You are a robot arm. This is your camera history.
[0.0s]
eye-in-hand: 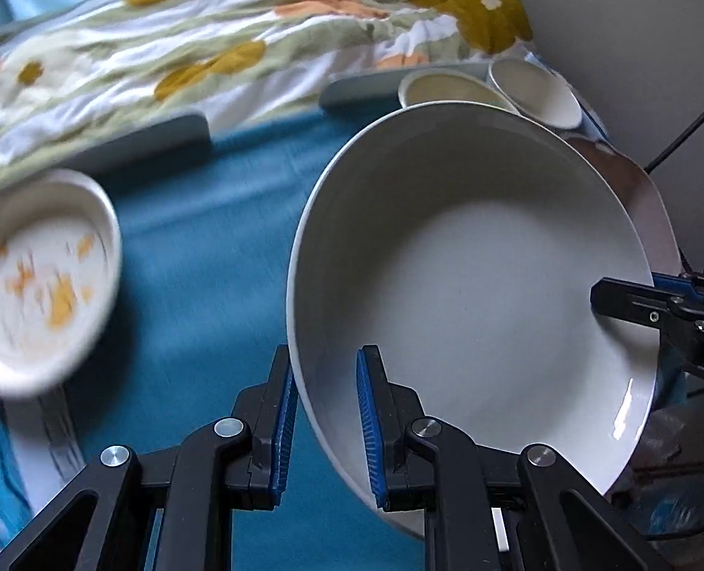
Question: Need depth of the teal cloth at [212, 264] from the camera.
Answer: 0.257 m

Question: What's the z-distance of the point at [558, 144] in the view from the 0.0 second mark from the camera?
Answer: 0.159 m

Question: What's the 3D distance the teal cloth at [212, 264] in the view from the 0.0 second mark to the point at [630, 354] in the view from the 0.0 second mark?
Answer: 0.268 m

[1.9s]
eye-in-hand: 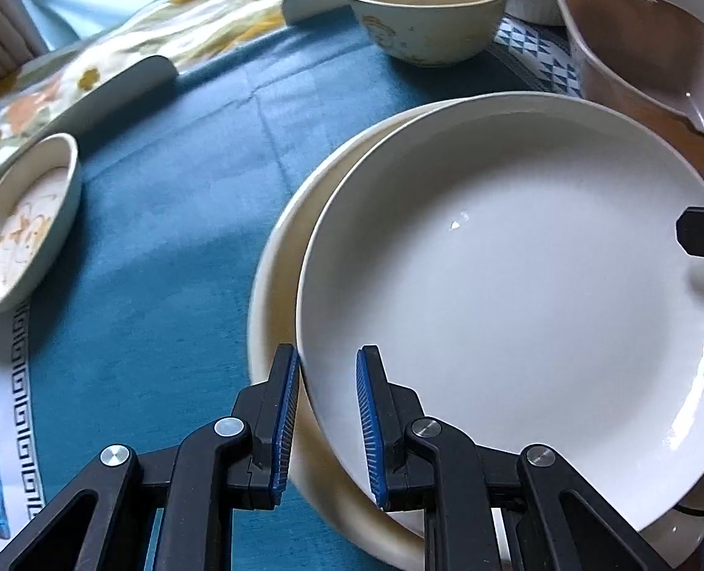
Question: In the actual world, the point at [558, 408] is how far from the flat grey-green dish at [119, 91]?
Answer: 0.378 m

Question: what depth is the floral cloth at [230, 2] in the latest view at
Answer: 0.675 m

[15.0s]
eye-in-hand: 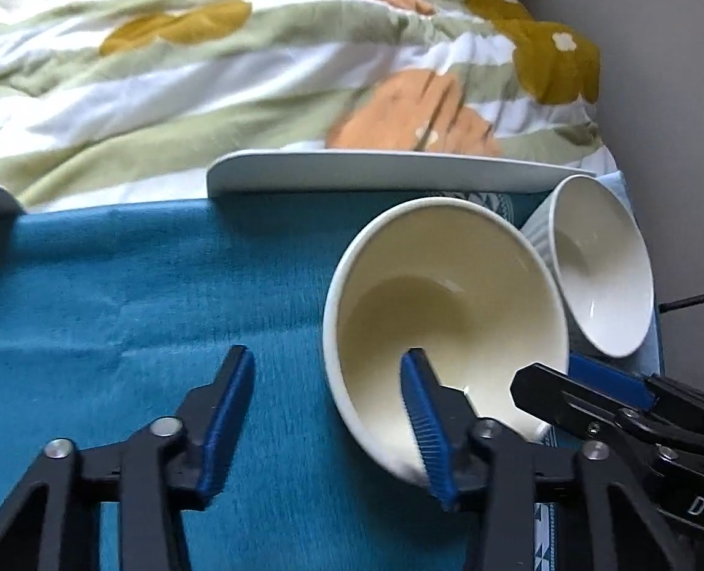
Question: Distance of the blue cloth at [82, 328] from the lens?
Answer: 0.142 m

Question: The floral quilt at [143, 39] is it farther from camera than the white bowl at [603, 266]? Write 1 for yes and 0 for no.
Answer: 1

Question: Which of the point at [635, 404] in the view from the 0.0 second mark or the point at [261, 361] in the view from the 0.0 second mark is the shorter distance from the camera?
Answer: The point at [635, 404] in the view from the 0.0 second mark

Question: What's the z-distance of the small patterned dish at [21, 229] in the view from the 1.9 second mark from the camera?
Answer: 0.247 m

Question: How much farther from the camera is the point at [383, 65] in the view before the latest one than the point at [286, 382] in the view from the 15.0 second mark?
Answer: 0.061 m

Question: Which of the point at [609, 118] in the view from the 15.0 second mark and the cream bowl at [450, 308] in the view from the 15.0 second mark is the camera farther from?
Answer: The point at [609, 118] in the view from the 15.0 second mark

